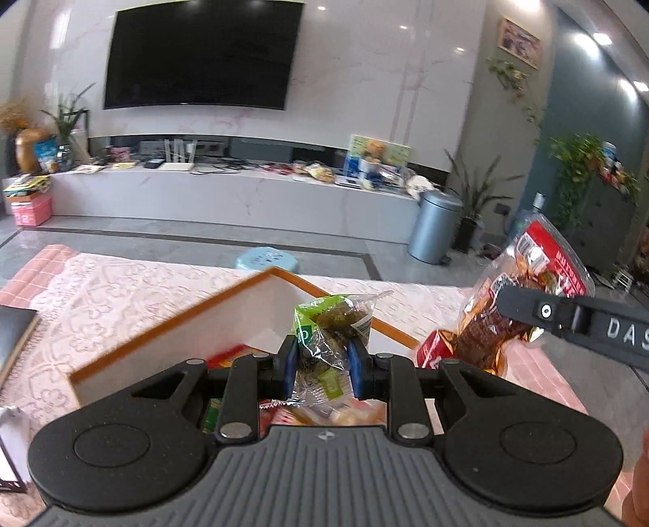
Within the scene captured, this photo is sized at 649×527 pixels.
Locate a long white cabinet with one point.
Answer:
[227, 195]

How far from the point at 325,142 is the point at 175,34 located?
3.814 feet

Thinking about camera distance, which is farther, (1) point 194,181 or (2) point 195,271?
(1) point 194,181

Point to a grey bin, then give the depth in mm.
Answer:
[432,227], 1615 mm

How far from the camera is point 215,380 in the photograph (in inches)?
3.59

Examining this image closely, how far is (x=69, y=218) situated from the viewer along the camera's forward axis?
4.723 ft

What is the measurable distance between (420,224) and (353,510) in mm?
1747

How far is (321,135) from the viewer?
5.606 feet

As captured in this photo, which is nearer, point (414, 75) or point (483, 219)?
point (414, 75)

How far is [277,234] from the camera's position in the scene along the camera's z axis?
1.678 meters

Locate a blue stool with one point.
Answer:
(268, 260)

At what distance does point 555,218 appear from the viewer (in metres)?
2.066

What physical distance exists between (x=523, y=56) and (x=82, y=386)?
2.702m

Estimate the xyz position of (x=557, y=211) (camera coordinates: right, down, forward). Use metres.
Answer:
(2.038, -0.536, 2.037)

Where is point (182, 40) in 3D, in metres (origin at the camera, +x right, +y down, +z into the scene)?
(-0.800, -1.305, 1.184)

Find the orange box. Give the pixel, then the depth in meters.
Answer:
[170, 324], 0.273 meters

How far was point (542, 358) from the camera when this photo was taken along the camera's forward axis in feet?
1.565

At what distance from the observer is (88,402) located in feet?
0.654

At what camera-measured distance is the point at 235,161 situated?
68.44 inches

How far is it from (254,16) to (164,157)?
1.005 metres

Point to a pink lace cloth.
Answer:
[102,300]
